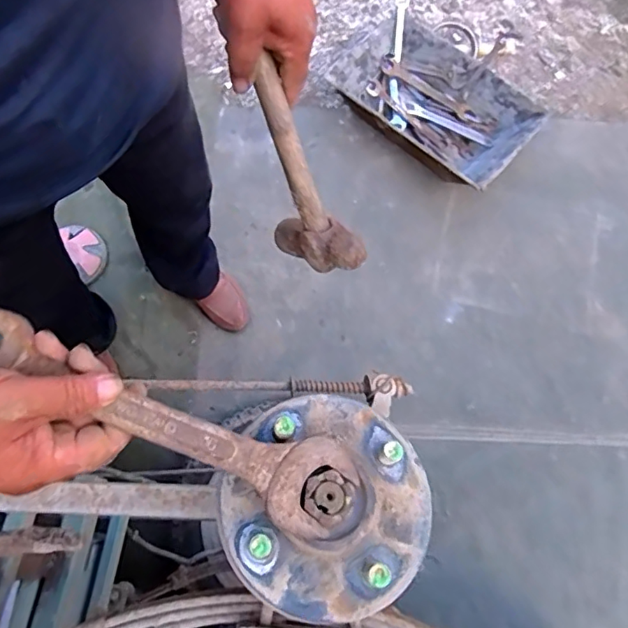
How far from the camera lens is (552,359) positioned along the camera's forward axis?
4.019ft

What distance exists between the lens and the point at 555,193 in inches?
52.57

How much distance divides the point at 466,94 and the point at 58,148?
1.231 meters

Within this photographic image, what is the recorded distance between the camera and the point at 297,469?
0.326 m

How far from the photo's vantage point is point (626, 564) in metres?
1.145

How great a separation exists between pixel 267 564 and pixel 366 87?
4.082 feet

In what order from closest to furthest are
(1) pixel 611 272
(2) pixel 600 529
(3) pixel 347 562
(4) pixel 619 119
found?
(3) pixel 347 562 < (2) pixel 600 529 < (1) pixel 611 272 < (4) pixel 619 119

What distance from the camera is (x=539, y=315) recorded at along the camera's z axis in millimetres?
1255

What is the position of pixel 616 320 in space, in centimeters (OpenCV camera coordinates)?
(68.3, 0.9, 126.2)

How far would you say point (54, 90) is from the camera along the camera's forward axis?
307 mm

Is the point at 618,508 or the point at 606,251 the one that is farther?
the point at 606,251

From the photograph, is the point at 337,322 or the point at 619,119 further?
the point at 619,119

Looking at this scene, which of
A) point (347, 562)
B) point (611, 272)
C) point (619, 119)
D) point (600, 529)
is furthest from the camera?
point (619, 119)

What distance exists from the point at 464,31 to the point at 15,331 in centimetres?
150.8

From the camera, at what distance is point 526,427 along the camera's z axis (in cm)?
117.0

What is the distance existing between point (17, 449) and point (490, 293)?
114.3 cm

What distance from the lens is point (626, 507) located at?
1.169 m

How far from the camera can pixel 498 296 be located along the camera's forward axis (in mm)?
1259

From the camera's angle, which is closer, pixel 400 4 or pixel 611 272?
pixel 611 272

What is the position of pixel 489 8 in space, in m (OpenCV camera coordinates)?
(0.504, -0.891, 1.524)

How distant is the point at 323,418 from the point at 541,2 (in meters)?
1.670

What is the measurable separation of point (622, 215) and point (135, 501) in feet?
4.379

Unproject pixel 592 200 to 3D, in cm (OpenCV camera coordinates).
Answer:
(67.9, -28.3, 134.0)
